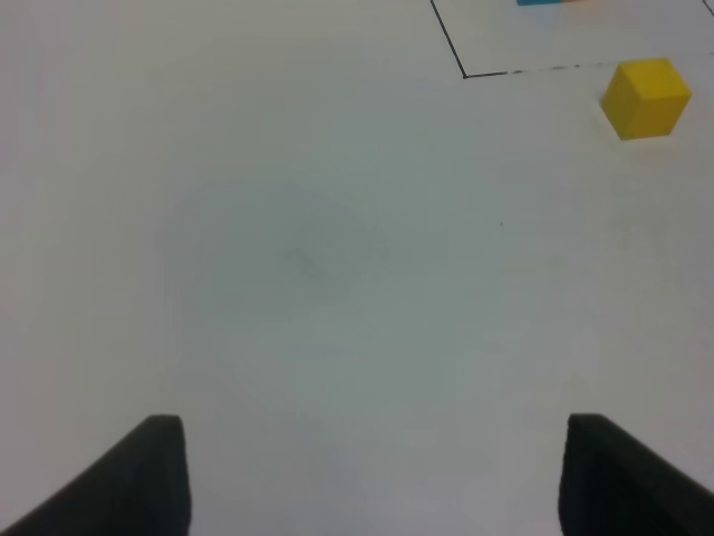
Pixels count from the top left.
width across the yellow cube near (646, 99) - 2.4 inches.
